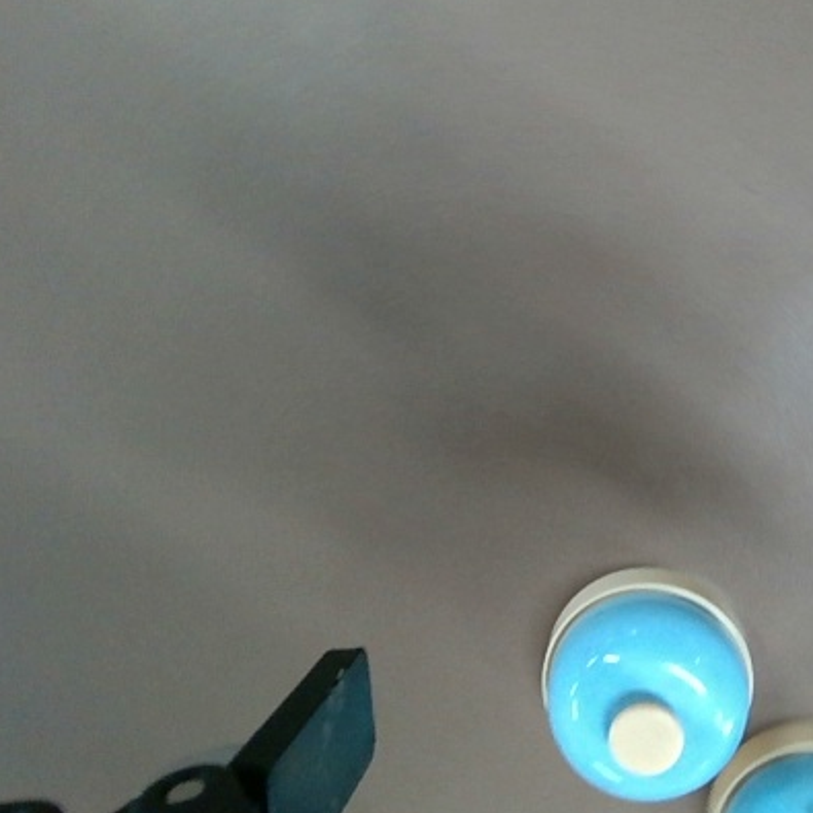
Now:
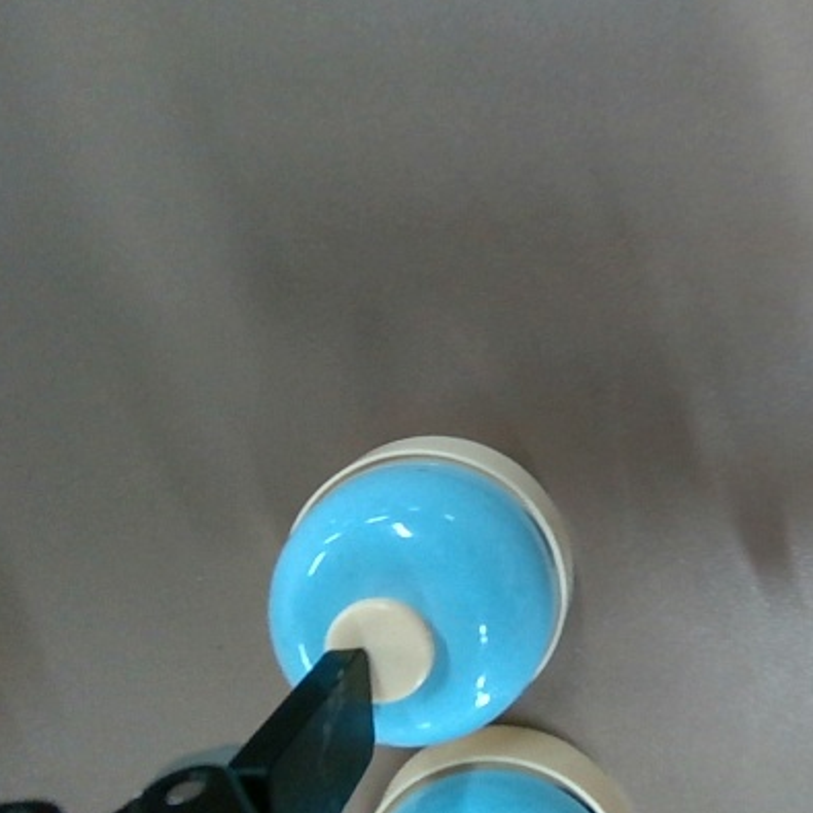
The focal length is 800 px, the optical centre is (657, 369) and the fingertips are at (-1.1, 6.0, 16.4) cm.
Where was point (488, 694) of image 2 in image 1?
[729, 722]
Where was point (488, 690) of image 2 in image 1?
[728, 720]
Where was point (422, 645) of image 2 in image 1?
[670, 718]
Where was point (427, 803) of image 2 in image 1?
[739, 810]
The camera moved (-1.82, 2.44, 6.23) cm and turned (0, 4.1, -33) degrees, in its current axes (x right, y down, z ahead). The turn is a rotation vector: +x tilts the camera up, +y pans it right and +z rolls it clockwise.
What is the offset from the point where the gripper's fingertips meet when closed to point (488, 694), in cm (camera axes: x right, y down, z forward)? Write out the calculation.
In image 1: (729, 722)
Lens distortion: small
With the camera's turn undone = (729, 722) rotated by (0, -4.1, 33) degrees = (470, 690)
Parallax in x = 470 - 488 = -18 px
Pixels from centre = 470 - 657 = -187 px
Depth = (focal length * move right - pixels from centre * move ahead) / parallax = (800 * (-1.82) - (-187) * 6.23) / (-18) = (-1456 - (-1165.01)) / (-18) = -290.99 / (-18) = 16.2 cm
Right of the camera = (x - centre x) * depth / focal length = (488 - 657) * 16.2 / 800 = -3.4 cm
Down from the camera = (y - centre y) * depth / focal length = (694 - 369) * 16.2 / 800 = 6.6 cm
From the fingertips = (right, down, depth) - fingertips = (-3.4, 6.6, 16.2) - (-1.1, 6.0, 16.4) = (-2.3, 0.6, -0.2) cm
Between the fingers? maybe
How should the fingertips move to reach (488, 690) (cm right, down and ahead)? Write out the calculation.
In image 1: (728, 720)
Lens distortion: small
With the camera's turn undone = (728, 720) rotated by (0, -4.1, 33) degrees = (470, 688)
Parallax in x = 470 - 488 = -18 px
Pixels from centre = 470 - 657 = -187 px
Depth = (focal length * move right - pixels from centre * move ahead) / parallax = (800 * (-1.82) - (-187) * 6.23) / (-18) = (-1456 - (-1165.01)) / (-18) = -290.99 / (-18) = 16.2 cm
Right of the camera = (x - centre x) * depth / focal length = (488 - 657) * 16.2 / 800 = -3.4 cm
Down from the camera = (y - centre y) * depth / focal length = (690 - 369) * 16.2 / 800 = 6.5 cm
From the fingertips = (right, down, depth) - fingertips = (-3.4, 6.5, 16.2) - (-1.1, 6.0, 16.4) = (-2.3, 0.5, -0.2) cm
Between the fingers? maybe
